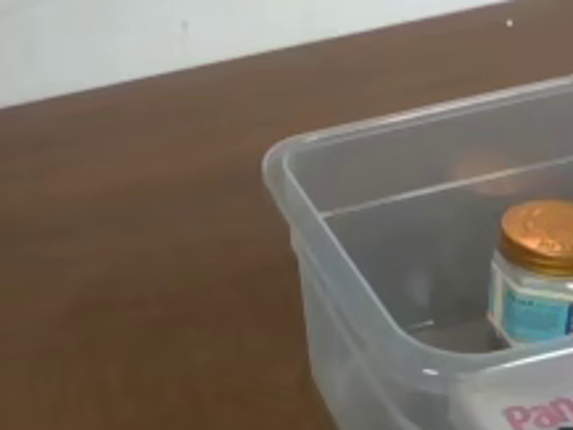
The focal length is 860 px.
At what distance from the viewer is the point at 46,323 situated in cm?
39.1

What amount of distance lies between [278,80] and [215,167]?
0.401ft

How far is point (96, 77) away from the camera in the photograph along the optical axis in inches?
23.96

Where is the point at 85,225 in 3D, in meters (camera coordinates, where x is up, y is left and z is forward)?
(-0.006, 0.110, 0.459)

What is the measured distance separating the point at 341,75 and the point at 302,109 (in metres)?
0.05

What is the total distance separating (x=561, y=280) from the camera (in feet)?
1.09

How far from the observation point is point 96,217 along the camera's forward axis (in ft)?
1.53

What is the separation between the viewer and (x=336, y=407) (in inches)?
12.98

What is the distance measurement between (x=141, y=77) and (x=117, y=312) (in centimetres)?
26.7

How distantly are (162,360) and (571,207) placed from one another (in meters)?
0.17

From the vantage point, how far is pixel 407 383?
225 mm

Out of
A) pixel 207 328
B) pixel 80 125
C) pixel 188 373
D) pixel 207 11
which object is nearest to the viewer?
pixel 188 373

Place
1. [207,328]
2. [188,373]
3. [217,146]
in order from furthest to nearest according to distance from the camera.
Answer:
[217,146] > [207,328] > [188,373]

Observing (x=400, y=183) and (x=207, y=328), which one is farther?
(x=207, y=328)

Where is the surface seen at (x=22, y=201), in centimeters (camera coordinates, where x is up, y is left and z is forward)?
(0.7, 15.4, 48.5)

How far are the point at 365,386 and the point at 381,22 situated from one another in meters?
0.45

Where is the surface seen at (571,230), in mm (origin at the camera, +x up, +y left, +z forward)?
(-5, -103, 341)

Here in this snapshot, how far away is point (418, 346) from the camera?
224mm

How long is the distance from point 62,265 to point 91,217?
0.147 feet

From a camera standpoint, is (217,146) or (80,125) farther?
(80,125)

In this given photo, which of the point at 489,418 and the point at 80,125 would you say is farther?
the point at 80,125

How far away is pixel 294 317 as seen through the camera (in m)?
0.39

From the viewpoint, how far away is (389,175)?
1.083 ft
